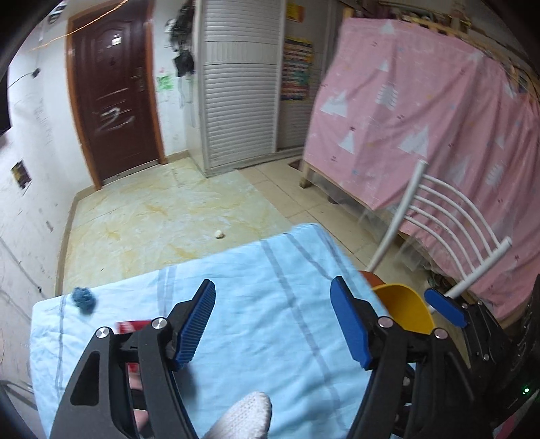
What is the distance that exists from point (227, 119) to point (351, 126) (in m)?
1.018

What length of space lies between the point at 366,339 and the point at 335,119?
58.53 inches

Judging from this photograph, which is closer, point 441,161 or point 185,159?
point 441,161

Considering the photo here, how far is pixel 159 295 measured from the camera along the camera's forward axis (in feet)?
0.799

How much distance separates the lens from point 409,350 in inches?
2.32

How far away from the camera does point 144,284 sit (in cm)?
25.0

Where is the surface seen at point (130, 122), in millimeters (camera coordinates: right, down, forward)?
(-1438, -1097, 1545)

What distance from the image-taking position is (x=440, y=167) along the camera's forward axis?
0.846m

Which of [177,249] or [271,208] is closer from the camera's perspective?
[177,249]

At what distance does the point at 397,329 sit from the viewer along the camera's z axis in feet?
0.221

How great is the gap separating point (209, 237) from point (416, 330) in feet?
4.098

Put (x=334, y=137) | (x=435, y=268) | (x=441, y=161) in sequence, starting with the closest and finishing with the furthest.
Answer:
1. (x=441, y=161)
2. (x=435, y=268)
3. (x=334, y=137)

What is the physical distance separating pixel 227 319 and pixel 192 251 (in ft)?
3.625

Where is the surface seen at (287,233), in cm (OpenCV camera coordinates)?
(2.6, 0.6, 33.9)

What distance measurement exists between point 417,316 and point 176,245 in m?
1.331

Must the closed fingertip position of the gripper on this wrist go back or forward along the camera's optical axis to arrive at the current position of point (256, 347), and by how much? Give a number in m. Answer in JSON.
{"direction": "forward", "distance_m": 0.081}

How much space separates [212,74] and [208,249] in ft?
4.347

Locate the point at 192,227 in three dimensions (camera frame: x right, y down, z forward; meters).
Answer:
(-0.557, -0.019, 1.391)

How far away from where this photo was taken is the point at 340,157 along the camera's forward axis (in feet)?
4.363

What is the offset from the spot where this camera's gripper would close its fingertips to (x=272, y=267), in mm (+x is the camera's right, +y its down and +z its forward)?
(2, 18, 160)

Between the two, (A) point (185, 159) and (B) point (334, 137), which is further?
(A) point (185, 159)

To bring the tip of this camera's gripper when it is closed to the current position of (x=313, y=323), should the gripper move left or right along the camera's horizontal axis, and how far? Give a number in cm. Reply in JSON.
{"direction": "right", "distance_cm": 5.3}

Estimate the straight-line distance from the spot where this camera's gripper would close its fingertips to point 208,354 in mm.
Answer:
146

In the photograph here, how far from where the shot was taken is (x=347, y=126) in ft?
3.942

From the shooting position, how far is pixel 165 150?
1983 mm

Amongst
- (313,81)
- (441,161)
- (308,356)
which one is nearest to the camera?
(308,356)

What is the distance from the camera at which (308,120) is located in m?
2.090
